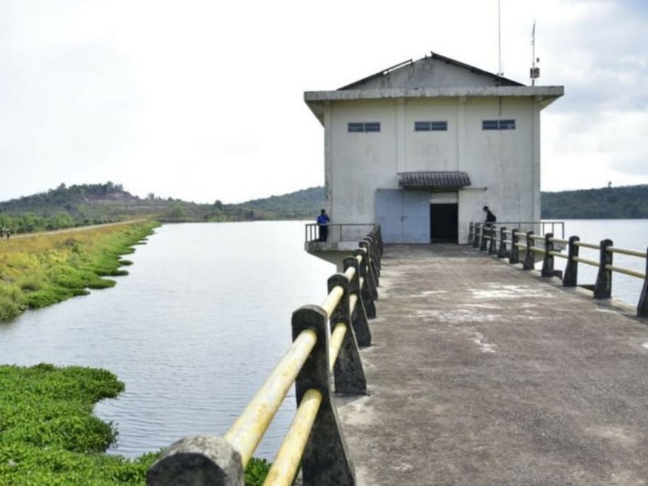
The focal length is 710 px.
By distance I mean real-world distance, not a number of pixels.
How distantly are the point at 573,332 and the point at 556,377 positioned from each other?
8.53ft

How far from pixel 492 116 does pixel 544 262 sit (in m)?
13.6

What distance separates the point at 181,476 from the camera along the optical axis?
202cm

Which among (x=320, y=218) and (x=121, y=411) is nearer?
(x=121, y=411)

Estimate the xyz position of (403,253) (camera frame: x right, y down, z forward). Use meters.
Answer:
(2.60, 0.34, 23.14)

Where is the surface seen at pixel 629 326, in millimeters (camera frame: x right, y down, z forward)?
(4041, 1104, 9268)

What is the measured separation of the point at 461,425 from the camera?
507 centimetres

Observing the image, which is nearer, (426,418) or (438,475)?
(438,475)

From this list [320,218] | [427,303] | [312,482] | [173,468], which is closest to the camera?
[173,468]

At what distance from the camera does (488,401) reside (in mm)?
5699

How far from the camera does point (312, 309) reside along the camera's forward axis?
403cm

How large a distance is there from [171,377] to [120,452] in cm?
535

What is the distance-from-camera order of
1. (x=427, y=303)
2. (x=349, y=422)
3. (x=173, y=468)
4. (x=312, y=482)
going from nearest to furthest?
1. (x=173, y=468)
2. (x=312, y=482)
3. (x=349, y=422)
4. (x=427, y=303)

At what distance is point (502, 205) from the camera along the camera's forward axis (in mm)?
28146

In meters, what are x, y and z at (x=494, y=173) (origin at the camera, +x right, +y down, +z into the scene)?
(6.83, -2.80, 28.27)

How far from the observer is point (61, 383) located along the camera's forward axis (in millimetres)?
14699

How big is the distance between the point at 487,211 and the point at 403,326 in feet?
63.8

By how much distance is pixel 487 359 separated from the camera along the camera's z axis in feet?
23.8

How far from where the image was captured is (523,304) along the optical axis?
37.3 feet

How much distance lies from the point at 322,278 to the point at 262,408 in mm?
42700

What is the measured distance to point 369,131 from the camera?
28.3 meters

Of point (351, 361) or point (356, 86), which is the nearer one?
point (351, 361)

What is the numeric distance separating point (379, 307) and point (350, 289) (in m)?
3.98
